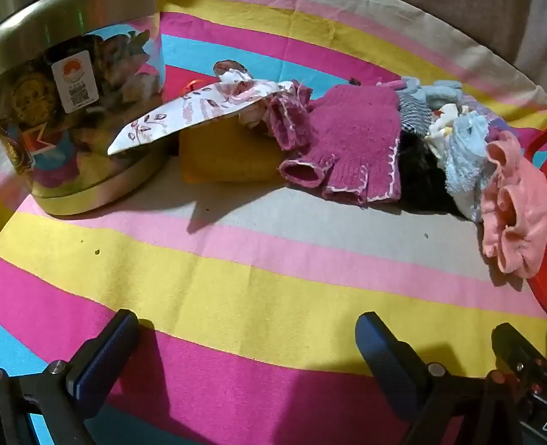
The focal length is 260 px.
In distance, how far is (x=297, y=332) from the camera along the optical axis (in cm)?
11.1

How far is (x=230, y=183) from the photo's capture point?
17.1 cm

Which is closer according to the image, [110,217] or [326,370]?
[326,370]

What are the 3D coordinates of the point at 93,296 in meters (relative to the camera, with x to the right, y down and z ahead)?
(-0.095, 0.038, 0.109)

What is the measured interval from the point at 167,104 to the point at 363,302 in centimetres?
14.5

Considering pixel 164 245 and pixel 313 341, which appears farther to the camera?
pixel 164 245

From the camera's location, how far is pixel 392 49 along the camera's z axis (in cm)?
28.6

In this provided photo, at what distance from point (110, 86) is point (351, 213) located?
0.164 m

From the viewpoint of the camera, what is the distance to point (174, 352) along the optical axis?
9.8cm

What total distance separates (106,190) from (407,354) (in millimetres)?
182

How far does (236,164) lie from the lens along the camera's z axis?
160 mm

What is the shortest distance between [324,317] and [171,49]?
0.356 metres

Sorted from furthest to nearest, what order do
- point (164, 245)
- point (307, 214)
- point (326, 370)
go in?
1. point (307, 214)
2. point (164, 245)
3. point (326, 370)

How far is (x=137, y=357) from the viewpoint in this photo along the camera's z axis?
93mm

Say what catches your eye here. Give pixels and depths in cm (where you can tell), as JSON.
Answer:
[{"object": "folded yellow cloth", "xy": [229, 154], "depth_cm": 16.1}, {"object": "striped cloth", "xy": [235, 283], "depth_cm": 12.4}, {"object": "floral white cloth", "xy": [200, 109], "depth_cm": 12.1}, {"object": "magenta knitted glove", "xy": [352, 145], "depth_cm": 16.9}, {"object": "metal lid", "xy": [66, 13]}]

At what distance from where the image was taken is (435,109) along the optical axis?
228 millimetres

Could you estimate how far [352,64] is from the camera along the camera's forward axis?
0.303 m

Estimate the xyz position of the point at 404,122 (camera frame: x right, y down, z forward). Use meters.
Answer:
(0.107, -0.080, 0.179)
